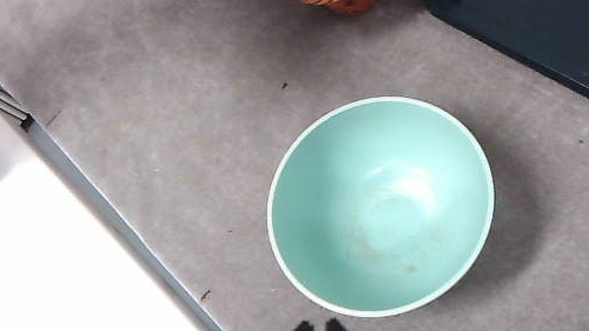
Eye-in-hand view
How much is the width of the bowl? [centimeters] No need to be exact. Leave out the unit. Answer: 12
